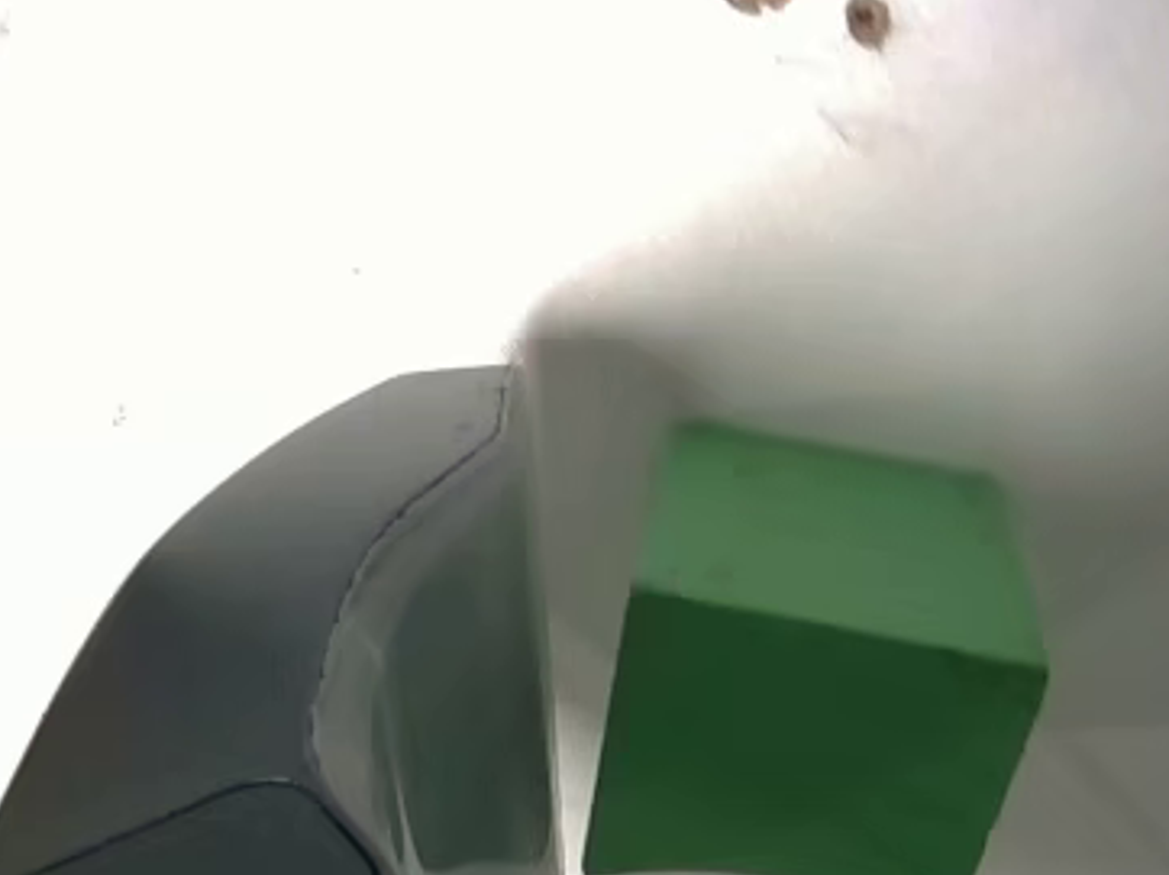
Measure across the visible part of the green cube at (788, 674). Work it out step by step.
True span: about 3.9 cm
Opposite edges: (620, 643), (1030, 719)
Span in pixels = sqrt((1030 - 620)^2 + (719 - 643)^2) = 417 px
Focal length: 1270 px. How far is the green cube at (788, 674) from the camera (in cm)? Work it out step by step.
Depth = focal length * true span / span in pixels = 1270 * 3.9 / 417 = 11.9 cm
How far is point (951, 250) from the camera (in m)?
0.139
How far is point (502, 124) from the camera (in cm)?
14.3
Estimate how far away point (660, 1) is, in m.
0.133
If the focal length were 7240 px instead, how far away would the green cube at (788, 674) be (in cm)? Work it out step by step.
Depth = focal length * true span / span in pixels = 7240 * 3.9 / 417 = 67.7 cm
